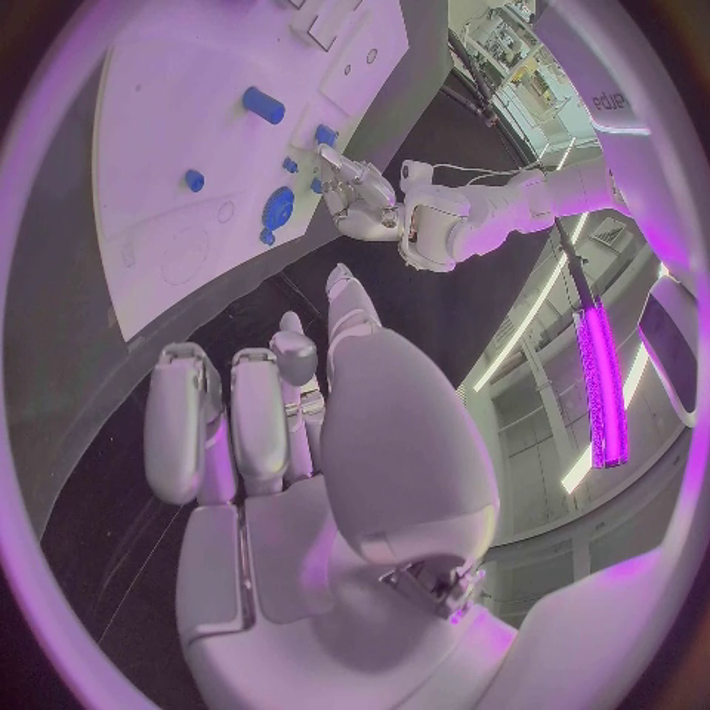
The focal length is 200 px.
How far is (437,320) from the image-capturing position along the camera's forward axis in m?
1.092

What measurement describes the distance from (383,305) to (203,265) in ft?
3.237

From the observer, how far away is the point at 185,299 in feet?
0.692

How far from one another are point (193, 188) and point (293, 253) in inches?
14.33

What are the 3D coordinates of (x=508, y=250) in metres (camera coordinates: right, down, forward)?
(0.979, -0.513, 0.923)

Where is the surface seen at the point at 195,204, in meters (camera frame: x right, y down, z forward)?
(-0.149, -0.118, 0.140)

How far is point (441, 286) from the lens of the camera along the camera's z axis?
1033mm

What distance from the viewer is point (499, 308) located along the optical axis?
103.3 cm

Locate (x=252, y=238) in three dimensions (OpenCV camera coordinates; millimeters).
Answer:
(-149, -144, 268)

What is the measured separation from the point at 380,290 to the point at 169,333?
1.005m

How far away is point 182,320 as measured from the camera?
0.224 m

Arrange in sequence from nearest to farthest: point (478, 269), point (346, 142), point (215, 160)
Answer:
point (215, 160), point (346, 142), point (478, 269)

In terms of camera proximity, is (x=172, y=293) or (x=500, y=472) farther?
(x=500, y=472)

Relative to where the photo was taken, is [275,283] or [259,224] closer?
[259,224]

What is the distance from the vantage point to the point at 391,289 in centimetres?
107.0

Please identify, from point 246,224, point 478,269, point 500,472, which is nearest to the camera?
point 246,224

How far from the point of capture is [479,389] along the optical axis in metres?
2.097

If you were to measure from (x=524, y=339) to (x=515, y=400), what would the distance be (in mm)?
662

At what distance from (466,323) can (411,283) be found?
0.400 m

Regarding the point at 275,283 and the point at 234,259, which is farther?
the point at 275,283

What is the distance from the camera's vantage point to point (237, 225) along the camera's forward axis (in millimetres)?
218

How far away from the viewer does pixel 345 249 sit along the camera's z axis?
1010 mm

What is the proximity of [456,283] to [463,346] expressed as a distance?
0.323 meters
